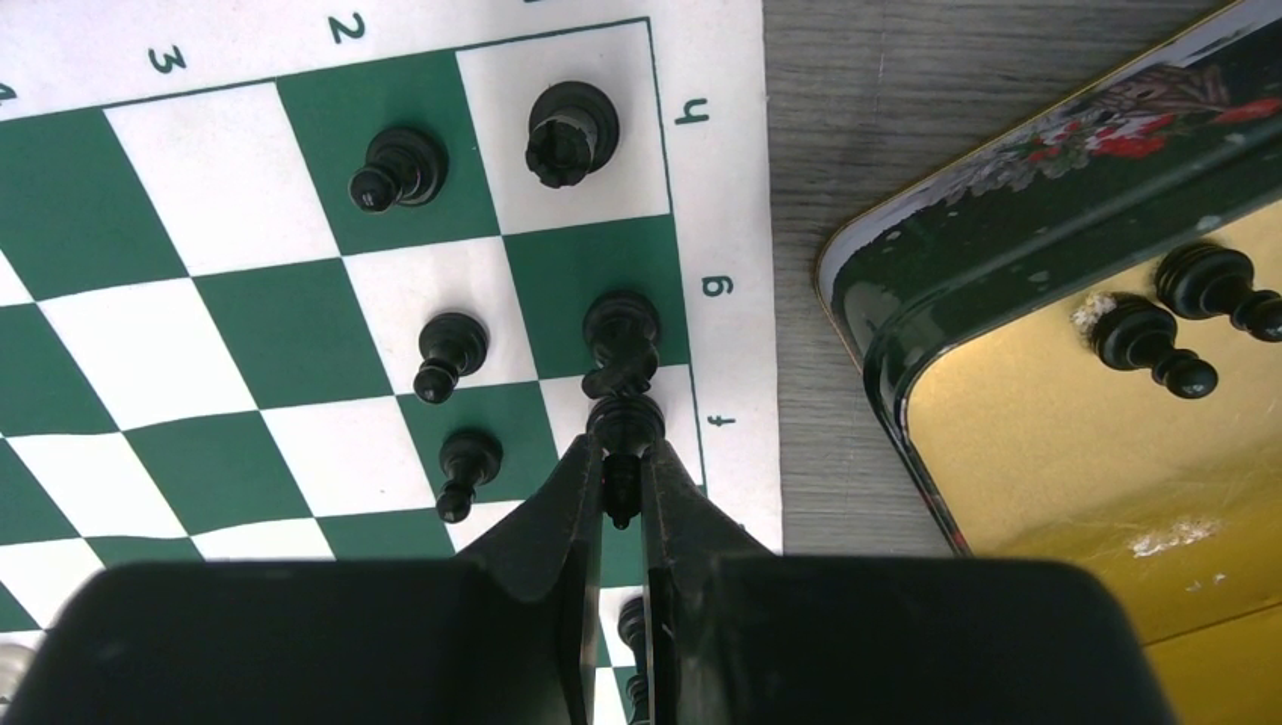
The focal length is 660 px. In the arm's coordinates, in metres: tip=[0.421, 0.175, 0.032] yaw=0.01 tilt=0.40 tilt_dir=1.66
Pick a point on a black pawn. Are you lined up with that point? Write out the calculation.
Black pawn: pixel (1133, 333)
Going straight down, the gripper lands at: (621, 429)
Error right in the image ≈ 0.110 m
Error up in the image ≈ 0.029 m
Image right, in the arm's axes = (cos(yaw), sin(yaw)) = (cos(0.01), sin(0.01)) = (1.000, 0.010)
Image up, in the arm's axes = (-sin(yaw), cos(yaw)) = (-0.010, 1.000)
Move = error right · image right + error up · image up = 0.110 · (1.000, 0.010) + 0.029 · (-0.010, 1.000) = (0.110, 0.030) m
Target = tip + move = (0.421, 0.175) + (0.110, 0.030) = (0.531, 0.205) m
Distance to move = √(0.110² + 0.030²) = 0.114 m
Lined up (within 0.02 m)? 0.114 ≥ 0.02, so no
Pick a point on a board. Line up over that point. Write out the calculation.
Board: pixel (219, 431)
Going straight down, the gripper lands at: (621, 429)
Error right in the image ≈ -0.106 m
Error up in the image ≈ -0.008 m
Image right, in the arm's axes = (cos(yaw), sin(yaw)) = (cos(0.01), sin(0.01)) = (1.000, 0.010)
Image up, in the arm's axes = (-sin(yaw), cos(yaw)) = (-0.010, 1.000)
Move = error right · image right + error up · image up = -0.106 · (1.000, 0.010) + (-0.008) · (-0.010, 1.000) = (-0.106, -0.009) m
Target = tip + move = (0.421, 0.175) + (-0.106, -0.009) = (0.315, 0.166) m
Distance to move = √((-0.106)² + (-0.009)²) = 0.106 m
Lined up to begin with (within 0.02 m)? 0.106 ≥ 0.02, so no
